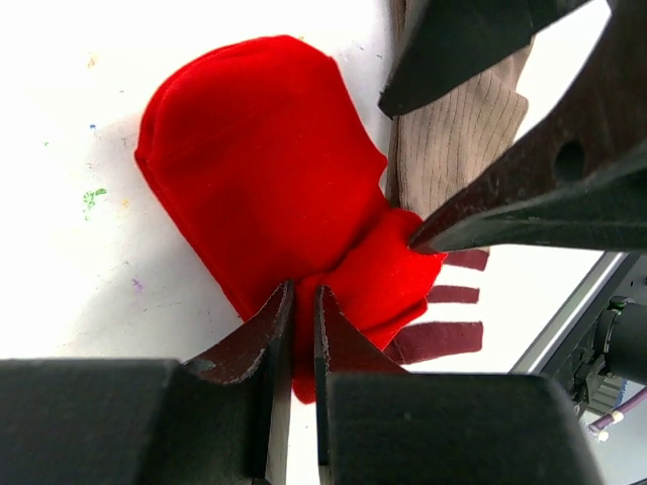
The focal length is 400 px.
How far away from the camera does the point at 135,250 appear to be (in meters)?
0.126

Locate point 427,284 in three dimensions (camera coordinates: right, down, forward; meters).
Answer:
(0.040, 0.015, 0.152)

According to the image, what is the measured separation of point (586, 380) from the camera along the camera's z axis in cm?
32.2

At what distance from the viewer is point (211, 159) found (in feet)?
0.414

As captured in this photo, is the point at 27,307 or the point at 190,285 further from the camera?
the point at 190,285

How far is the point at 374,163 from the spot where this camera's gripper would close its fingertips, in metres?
0.057

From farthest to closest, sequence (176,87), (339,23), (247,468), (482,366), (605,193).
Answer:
(482,366) > (339,23) > (176,87) > (605,193) > (247,468)

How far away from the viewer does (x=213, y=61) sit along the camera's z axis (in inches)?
4.82

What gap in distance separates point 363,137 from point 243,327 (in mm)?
90

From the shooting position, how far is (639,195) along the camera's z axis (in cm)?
9.0

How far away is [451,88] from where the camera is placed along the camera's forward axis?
15.5 centimetres

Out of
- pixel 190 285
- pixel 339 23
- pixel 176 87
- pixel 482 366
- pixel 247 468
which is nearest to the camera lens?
pixel 247 468

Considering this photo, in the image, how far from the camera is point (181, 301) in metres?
0.136

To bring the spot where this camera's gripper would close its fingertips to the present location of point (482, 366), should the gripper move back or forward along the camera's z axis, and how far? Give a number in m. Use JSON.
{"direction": "forward", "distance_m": 0.100}

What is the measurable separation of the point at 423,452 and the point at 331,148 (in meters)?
0.127

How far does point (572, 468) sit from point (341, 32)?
166mm

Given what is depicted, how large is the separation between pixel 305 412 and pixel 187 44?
124mm

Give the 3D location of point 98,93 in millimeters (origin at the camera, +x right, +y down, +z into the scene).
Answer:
(-65, -44, 115)

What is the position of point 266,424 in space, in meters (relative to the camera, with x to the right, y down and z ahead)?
(-0.008, 0.025, 0.055)

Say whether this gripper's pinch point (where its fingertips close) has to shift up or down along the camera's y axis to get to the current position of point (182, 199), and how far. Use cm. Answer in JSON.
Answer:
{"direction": "up", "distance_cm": 3.2}

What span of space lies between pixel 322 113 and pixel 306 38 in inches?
1.33

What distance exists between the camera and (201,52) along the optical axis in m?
0.130

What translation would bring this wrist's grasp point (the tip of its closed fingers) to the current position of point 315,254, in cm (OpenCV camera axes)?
(0.4, -1.4, 0.0)

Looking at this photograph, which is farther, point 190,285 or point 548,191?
point 190,285

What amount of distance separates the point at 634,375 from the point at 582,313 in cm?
5.7

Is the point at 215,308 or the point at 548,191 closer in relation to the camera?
the point at 548,191

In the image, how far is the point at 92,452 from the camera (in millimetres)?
29
